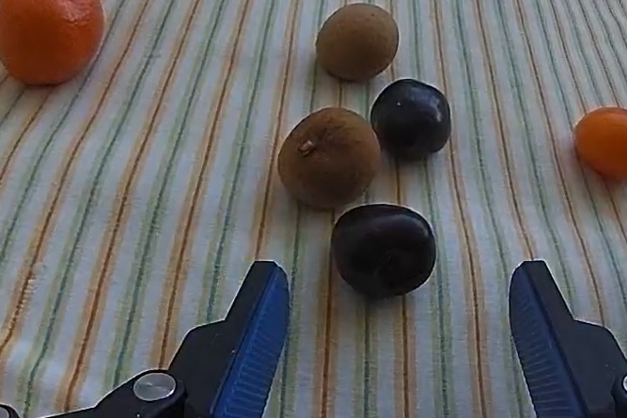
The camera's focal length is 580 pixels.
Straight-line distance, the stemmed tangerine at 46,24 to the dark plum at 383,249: eleven centimetres.
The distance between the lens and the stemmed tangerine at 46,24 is fourteen centimetres.
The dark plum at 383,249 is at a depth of thirteen centimetres.
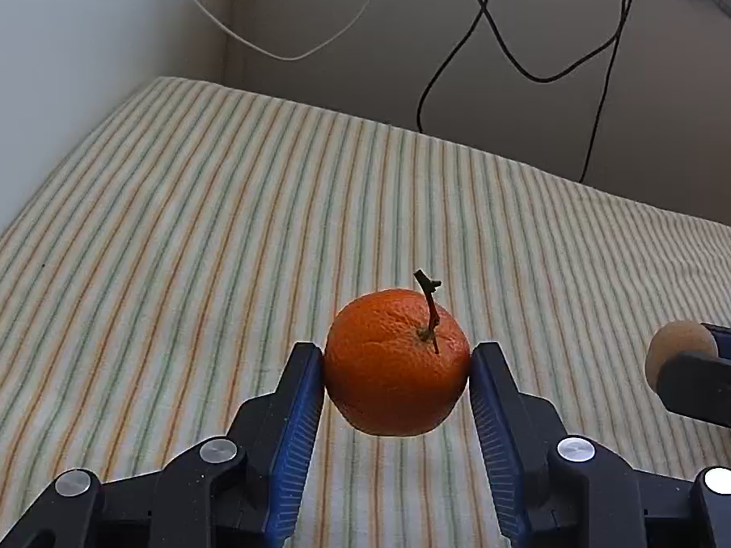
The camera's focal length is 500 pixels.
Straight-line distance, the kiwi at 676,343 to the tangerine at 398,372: ten centimetres.
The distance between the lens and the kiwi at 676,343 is fourteen centimetres.
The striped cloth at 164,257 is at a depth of twenty centimetres.
